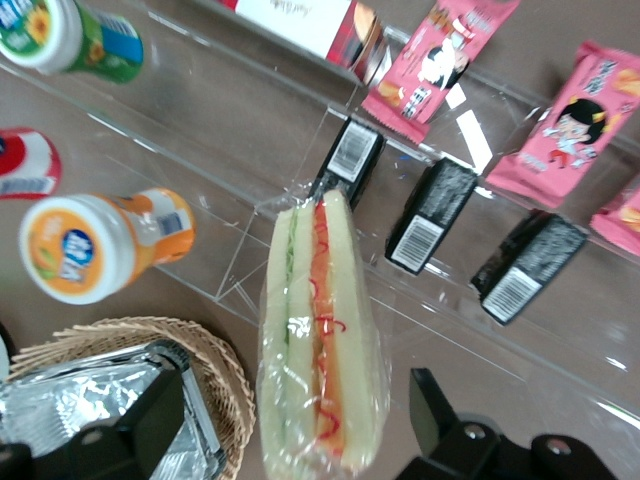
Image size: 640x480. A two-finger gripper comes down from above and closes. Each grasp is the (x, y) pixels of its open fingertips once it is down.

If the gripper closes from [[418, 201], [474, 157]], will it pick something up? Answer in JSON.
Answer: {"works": false, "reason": "finger_hits_object"}

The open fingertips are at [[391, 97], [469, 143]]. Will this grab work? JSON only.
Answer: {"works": false, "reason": "slips"}

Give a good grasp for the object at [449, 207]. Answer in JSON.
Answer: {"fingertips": [[393, 195], [458, 230]]}

